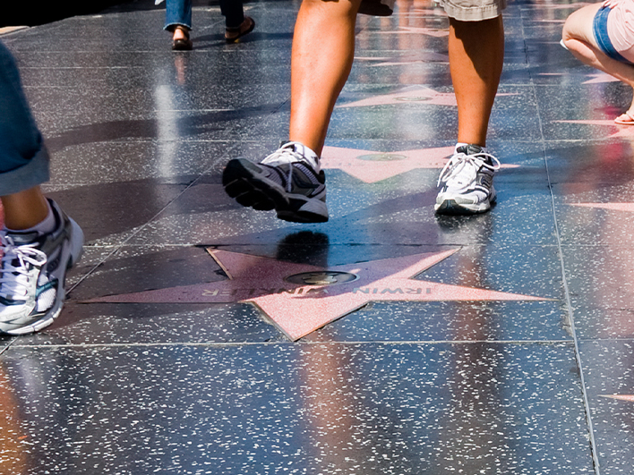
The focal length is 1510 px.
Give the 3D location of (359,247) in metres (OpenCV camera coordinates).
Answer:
(0.12, 0.03, 4.14)

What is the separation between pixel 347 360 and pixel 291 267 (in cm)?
87

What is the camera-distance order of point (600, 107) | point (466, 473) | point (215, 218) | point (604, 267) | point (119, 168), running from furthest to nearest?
point (600, 107) > point (119, 168) > point (215, 218) > point (604, 267) > point (466, 473)

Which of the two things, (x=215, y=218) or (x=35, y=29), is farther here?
(x=35, y=29)

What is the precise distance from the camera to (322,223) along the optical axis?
4.43m

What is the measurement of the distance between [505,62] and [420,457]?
6.75 meters

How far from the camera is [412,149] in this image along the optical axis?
225 inches

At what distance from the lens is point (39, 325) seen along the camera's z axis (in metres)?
3.35

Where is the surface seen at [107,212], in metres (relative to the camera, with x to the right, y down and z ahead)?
(-0.64, -0.08, 4.70)

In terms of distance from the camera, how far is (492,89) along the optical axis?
463cm

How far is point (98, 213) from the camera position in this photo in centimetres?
469

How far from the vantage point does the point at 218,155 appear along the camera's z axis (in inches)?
225

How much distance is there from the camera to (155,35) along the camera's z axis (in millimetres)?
11266

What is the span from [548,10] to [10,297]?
10135 millimetres

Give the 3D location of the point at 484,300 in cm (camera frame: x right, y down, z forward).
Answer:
(39, 15, 351)

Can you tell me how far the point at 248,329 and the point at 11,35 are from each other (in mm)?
8135

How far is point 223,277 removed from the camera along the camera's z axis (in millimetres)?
3820

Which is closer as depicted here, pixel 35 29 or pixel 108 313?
pixel 108 313

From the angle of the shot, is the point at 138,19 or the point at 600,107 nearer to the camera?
the point at 600,107

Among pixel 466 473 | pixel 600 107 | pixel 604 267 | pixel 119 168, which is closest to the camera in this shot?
pixel 466 473

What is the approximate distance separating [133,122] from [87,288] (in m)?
2.96

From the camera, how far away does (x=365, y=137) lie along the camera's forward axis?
20.0ft

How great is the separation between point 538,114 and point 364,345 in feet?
12.2
